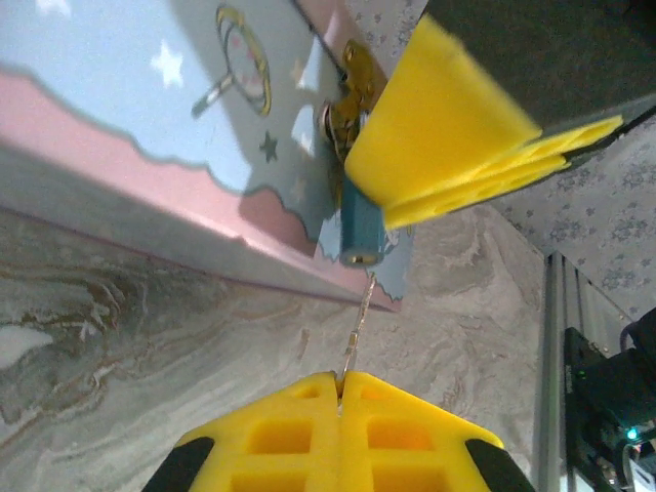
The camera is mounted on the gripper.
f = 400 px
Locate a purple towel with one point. Not in this picture
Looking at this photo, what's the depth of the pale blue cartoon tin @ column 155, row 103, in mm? 66 mm
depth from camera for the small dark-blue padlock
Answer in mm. 94 mm
